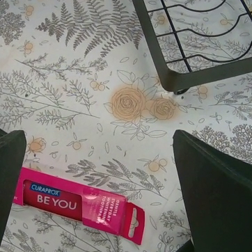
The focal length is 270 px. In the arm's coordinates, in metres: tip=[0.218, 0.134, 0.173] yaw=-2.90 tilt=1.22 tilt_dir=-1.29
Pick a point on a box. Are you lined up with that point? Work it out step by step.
Box: at (79, 204)
Going straight down, the gripper lands at: (116, 168)
Offset right in the image ≈ -0.036 m
Offset up in the image ≈ -0.037 m
Image right, in the arm's axes = (cos(yaw), sin(yaw)) = (cos(-2.90), sin(-2.90)) = (-0.971, -0.239)
Image up, in the arm's axes = (-sin(yaw), cos(yaw)) = (0.239, -0.971)
Move = offset right × image right + offset up × image up = -0.036 × (-0.971, -0.239) + (-0.037) × (0.239, -0.971) = (0.026, 0.045) m
Target = tip + move = (0.218, 0.134) + (0.026, 0.045) = (0.244, 0.179) m
Length of the move = √(0.026² + 0.045²) = 0.052 m
Lined up (within 0.02 m)? 0.052 ≥ 0.02, so no
